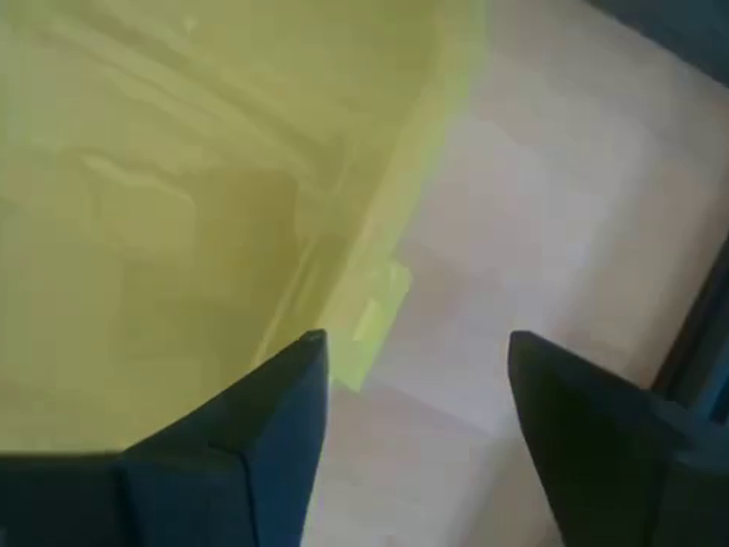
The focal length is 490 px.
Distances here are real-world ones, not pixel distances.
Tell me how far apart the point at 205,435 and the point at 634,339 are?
156mm

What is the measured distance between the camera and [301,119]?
0.507ft

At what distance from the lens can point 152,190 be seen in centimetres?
15.4

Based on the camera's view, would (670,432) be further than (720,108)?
No

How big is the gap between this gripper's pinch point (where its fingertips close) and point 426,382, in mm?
55

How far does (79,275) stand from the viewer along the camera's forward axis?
0.153m

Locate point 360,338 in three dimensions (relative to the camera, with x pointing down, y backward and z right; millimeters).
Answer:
(20, -157, -1)

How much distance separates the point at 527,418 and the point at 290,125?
11.0 centimetres

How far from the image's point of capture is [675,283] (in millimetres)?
168

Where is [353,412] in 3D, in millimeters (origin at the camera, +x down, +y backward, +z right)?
(44, -158, -4)

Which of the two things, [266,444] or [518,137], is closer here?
[266,444]

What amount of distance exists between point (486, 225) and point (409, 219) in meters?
0.025

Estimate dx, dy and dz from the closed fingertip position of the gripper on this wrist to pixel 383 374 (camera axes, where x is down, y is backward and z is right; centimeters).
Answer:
(1.4, -4.8, -0.6)

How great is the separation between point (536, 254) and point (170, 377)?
125 mm

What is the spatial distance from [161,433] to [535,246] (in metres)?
0.133

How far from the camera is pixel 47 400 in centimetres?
15.5

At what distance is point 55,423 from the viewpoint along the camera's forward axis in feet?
0.510

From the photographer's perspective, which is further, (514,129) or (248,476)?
(514,129)

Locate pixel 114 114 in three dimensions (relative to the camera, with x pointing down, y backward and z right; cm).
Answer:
(-4.9, -15.1, -7.7)

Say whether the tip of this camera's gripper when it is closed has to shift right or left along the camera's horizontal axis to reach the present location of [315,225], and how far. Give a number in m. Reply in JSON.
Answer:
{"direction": "left", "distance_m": 0.027}

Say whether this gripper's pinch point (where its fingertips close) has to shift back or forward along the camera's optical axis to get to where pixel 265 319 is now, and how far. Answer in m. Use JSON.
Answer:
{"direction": "forward", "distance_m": 0.049}

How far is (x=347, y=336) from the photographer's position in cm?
15.9

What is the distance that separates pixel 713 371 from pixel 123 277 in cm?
18.8

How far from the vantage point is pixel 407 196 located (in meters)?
0.155

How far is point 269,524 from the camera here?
72 mm
